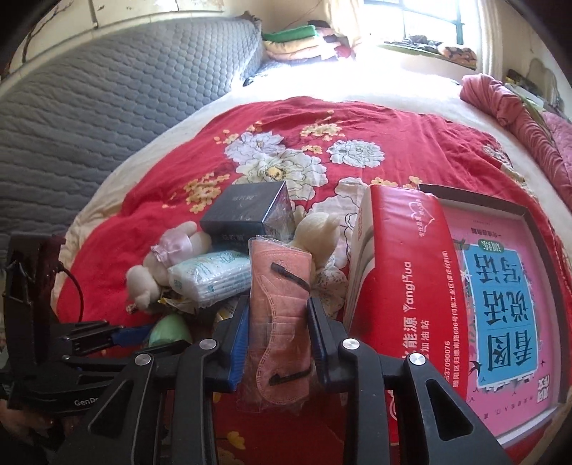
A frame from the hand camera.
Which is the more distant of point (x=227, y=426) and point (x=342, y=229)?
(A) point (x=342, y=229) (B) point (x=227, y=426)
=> (A) point (x=342, y=229)
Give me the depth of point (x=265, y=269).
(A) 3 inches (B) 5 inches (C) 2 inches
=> (B) 5 inches
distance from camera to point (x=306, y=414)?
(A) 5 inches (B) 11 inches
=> (A) 5 inches
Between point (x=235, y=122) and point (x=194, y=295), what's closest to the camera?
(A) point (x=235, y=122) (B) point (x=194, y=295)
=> (B) point (x=194, y=295)
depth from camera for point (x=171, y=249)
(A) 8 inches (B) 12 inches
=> (A) 8 inches
